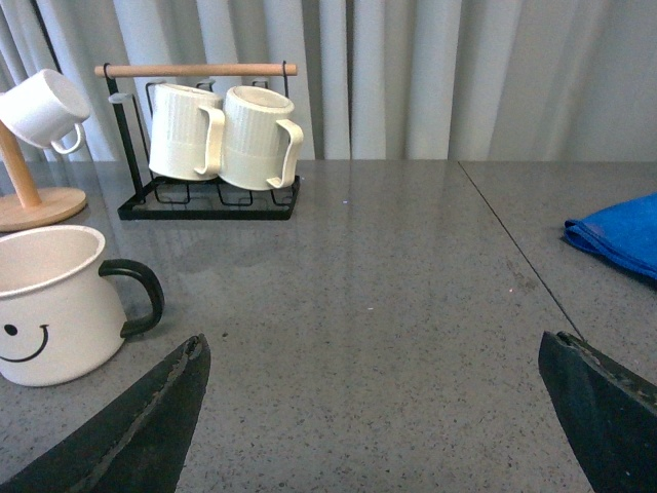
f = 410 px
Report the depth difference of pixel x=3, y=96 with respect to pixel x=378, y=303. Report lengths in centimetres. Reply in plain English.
The gap is 9.9 centimeters.

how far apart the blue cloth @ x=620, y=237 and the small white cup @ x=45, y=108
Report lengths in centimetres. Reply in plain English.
My estimate is 65.8 centimeters.

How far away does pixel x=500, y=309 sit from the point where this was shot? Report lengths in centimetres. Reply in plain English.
Looks like 36.1 centimeters.

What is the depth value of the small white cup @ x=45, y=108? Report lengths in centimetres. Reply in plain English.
47.2 centimeters or so.

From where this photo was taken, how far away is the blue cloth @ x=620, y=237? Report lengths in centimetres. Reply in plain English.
Maybe 42.8 centimeters.

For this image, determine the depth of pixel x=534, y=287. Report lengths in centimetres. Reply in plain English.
It's about 39.0 centimeters away.

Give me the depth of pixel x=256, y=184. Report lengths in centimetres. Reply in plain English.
Estimated at 48.1 centimeters.

